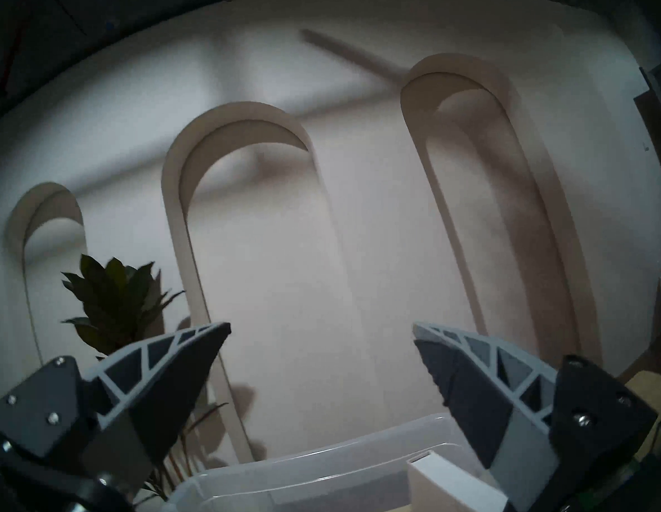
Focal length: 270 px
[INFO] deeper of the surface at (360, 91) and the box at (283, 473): The surface at (360, 91)
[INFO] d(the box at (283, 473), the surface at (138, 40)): 7.3 feet
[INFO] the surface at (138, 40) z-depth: 4.3 feet
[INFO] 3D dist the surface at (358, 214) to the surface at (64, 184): 5.4 feet
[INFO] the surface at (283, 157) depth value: 4.9 feet
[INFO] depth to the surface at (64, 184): 4.1 feet
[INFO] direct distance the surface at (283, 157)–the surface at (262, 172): 0.5 feet
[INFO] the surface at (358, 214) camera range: 4.3 feet
